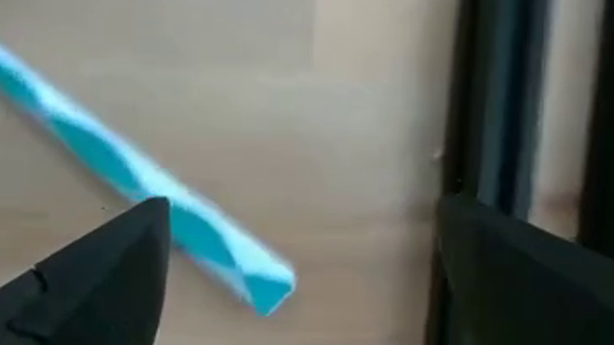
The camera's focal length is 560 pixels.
Question: If you push the teal-handled utensil at (107, 160) toward the centre of the photo, on which side of it are you, left or right?
Answer: left

Question: During a right-to-left gripper sweep in the camera's view, is the teal-handled utensil at (107, 160) reached before or after the gripper's present spot?
Answer: after

